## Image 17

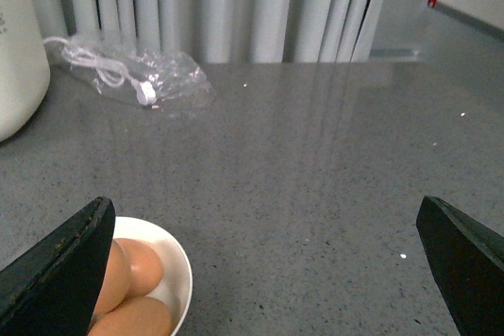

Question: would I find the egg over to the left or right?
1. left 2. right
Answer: 1.

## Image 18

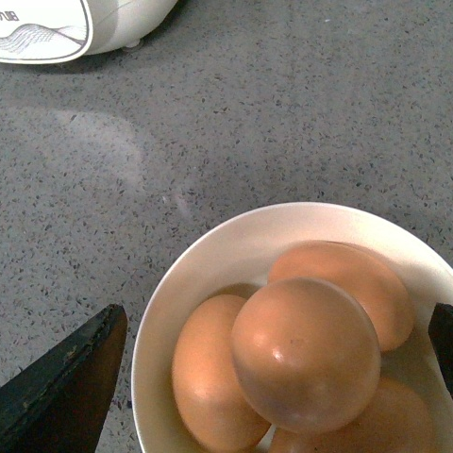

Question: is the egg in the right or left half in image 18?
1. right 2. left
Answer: 1.

